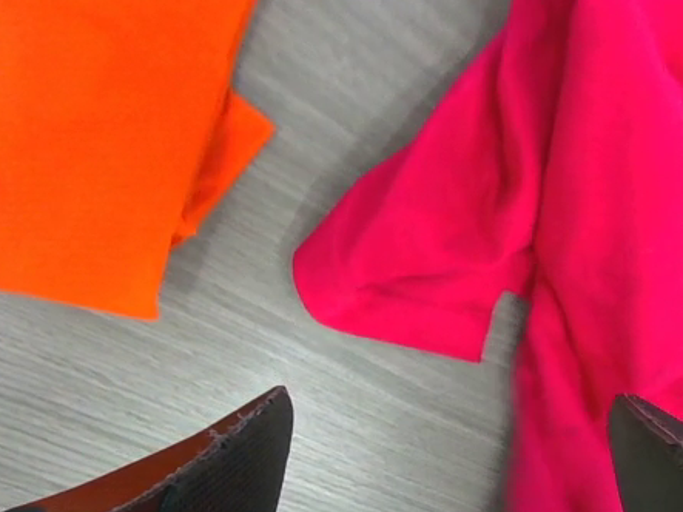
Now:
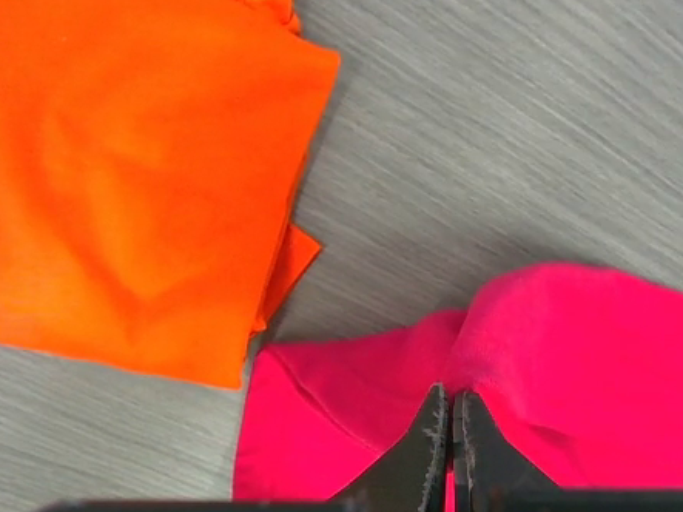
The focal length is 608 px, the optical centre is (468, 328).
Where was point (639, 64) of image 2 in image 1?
out of view
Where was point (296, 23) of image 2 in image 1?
out of view
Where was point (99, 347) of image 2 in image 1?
out of view
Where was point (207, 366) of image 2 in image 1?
[107, 284]
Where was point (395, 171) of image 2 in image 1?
[378, 34]
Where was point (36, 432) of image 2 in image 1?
out of view
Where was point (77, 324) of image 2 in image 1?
out of view
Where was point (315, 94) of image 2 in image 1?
out of view
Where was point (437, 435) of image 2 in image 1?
on the gripper
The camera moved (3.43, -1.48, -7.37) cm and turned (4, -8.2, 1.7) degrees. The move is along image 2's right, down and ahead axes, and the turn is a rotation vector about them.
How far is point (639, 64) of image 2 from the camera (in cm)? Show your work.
Match in image 1: out of view, so can't triangulate
Estimated depth ≈ 34.1 cm
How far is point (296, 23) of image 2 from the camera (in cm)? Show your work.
Match in image 1: out of view, so can't triangulate
Estimated depth ≈ 28.5 cm
